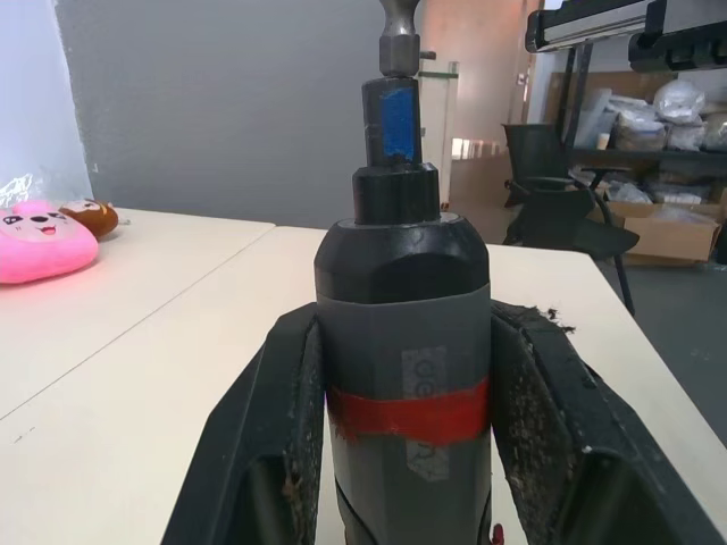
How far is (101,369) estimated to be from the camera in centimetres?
29.1

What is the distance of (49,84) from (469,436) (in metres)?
0.856

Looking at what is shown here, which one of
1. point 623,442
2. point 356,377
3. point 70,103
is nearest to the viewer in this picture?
point 623,442

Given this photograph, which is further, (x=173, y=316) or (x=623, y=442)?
(x=173, y=316)

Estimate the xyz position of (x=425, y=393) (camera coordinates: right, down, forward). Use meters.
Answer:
(0.011, 0.021, 0.077)

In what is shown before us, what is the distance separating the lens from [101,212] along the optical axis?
0.524 meters

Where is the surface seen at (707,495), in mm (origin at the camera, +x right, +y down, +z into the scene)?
(160, 104, 209)

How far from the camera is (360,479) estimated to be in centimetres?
8.6

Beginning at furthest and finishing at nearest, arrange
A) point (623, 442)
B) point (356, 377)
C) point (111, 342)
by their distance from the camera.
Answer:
1. point (111, 342)
2. point (356, 377)
3. point (623, 442)

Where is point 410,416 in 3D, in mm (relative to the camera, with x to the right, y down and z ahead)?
(8, 25, 78)

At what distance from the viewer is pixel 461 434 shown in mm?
80

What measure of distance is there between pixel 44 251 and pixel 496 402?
45.6 centimetres

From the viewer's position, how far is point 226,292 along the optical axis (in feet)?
1.354

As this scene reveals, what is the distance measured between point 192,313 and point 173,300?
0.037 metres

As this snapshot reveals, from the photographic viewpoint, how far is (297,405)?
2.52 inches

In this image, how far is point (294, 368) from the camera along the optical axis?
71mm

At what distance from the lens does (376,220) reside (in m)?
0.082

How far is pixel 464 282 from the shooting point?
7.7 centimetres

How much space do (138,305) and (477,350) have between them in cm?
36.6

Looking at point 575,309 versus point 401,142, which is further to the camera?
point 575,309

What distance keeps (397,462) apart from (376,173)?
0.052m

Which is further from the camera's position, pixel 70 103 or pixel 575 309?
pixel 70 103

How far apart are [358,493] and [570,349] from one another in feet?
0.159
